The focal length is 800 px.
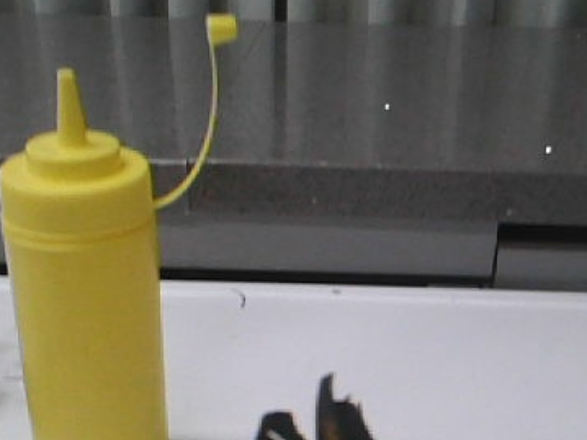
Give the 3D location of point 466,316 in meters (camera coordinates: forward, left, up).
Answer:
(0.561, -0.121, -0.068)

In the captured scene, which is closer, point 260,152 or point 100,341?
point 100,341

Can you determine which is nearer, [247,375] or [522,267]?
[247,375]

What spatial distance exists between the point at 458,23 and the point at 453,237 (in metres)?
0.620

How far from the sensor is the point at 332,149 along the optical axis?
60.3 centimetres

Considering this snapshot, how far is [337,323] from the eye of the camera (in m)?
0.550

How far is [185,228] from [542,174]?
0.259 m

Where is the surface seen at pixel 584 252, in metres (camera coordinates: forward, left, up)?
(0.589, -0.213, -0.024)

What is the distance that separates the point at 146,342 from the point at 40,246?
6.6cm

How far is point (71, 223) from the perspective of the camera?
0.317 metres

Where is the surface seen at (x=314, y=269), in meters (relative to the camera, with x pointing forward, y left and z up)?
(0.608, -0.016, -0.037)

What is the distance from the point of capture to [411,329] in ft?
1.777

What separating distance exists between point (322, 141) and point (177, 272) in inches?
5.92

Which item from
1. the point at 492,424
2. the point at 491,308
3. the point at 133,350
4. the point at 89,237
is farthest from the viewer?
the point at 491,308

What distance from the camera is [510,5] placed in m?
1.156

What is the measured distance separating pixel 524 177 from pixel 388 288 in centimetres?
12.5

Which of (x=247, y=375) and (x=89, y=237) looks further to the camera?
(x=247, y=375)

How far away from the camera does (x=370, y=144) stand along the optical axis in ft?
2.025

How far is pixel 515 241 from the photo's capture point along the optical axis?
59.4 centimetres

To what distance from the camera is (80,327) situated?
0.333 metres

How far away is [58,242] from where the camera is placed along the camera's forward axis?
319 mm

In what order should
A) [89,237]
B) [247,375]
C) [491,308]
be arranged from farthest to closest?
1. [491,308]
2. [247,375]
3. [89,237]

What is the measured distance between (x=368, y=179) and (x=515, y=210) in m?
0.107
